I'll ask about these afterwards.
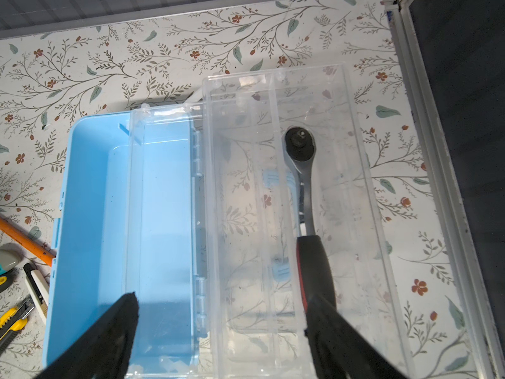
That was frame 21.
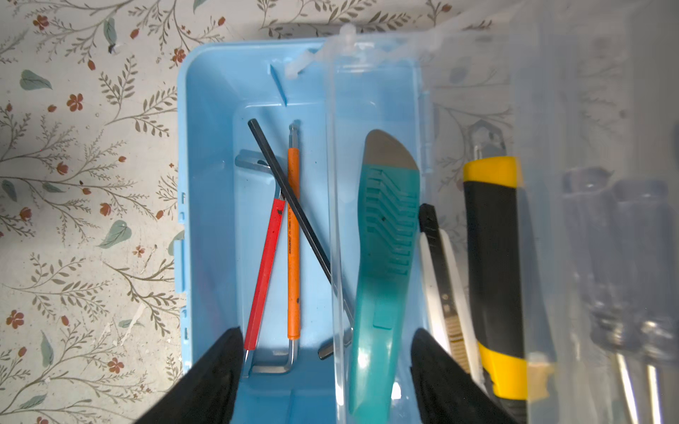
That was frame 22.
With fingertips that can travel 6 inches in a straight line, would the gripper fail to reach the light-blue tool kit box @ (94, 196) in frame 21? Yes.
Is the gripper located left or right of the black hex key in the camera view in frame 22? Right.
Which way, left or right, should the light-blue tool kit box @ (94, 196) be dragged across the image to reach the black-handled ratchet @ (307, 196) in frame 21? Right.
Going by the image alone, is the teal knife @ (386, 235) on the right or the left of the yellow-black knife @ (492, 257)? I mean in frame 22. Left.
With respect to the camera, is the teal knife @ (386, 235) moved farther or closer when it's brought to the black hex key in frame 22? Farther.
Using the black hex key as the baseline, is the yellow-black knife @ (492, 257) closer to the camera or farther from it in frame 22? Closer.
